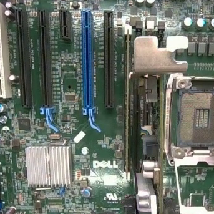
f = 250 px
How wide should I open the fingers to get around the silver heatsink at 49,166? 4.6 centimeters
Depth estimate for the open CPU socket at 201,116, please. 25.4 centimeters
Find the depth of the silver heatsink at 49,166. 25.4 centimeters
